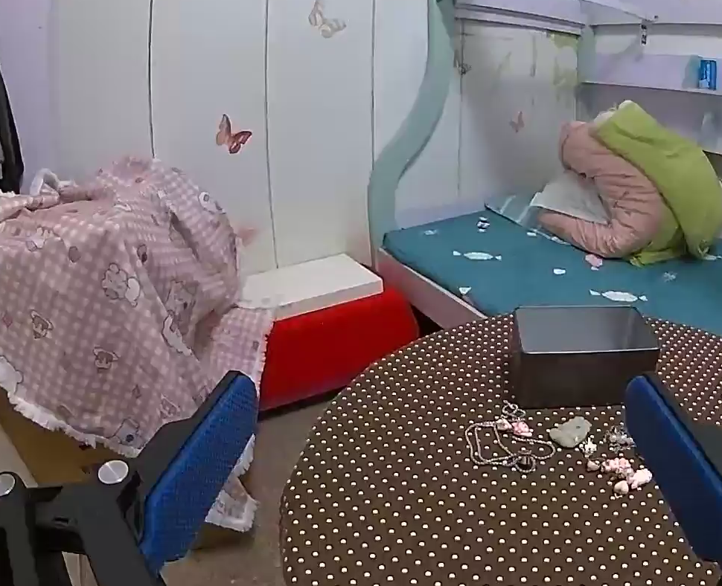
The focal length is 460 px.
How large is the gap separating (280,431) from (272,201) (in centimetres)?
77.6

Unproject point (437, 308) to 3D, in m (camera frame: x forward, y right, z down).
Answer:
(1.432, 0.240, 0.049)

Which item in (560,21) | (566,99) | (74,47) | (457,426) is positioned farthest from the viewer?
(566,99)

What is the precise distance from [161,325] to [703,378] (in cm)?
83.4

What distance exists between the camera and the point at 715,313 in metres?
0.987

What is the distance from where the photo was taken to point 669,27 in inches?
54.24

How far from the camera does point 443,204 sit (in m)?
1.843

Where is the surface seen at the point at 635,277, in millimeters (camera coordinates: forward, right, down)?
(1258, 860, -34)

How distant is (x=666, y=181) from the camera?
4.041 ft

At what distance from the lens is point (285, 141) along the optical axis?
1499 millimetres

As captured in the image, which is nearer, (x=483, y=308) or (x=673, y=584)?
(x=673, y=584)

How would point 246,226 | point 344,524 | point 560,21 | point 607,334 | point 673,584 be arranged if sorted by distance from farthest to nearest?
point 560,21 → point 246,226 → point 607,334 → point 344,524 → point 673,584

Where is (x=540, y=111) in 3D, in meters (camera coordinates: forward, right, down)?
(1.866, 0.812, -0.835)

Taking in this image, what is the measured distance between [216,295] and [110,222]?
1.702ft

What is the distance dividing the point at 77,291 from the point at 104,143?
797 mm

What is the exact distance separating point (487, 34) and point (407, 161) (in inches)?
25.71

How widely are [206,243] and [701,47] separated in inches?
78.27

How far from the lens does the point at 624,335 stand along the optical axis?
0.454m

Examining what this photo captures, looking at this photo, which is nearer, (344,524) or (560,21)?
(344,524)

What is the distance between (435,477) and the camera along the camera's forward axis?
0.359 metres

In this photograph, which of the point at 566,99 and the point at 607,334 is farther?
the point at 566,99

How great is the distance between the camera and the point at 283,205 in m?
1.587

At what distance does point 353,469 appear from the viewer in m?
0.375
